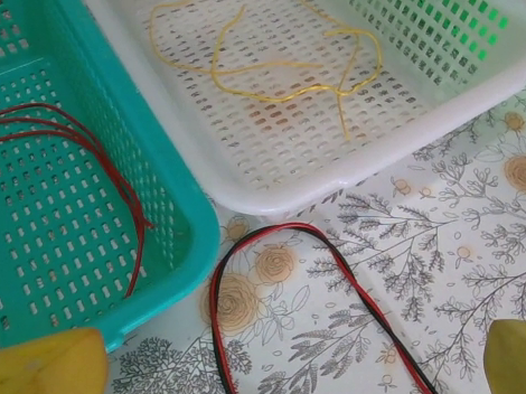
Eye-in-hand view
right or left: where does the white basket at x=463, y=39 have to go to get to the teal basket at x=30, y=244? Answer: left
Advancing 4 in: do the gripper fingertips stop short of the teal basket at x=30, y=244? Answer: Yes.
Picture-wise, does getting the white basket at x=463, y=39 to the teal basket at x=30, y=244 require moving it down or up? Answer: down
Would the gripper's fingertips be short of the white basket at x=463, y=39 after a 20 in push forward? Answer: No.
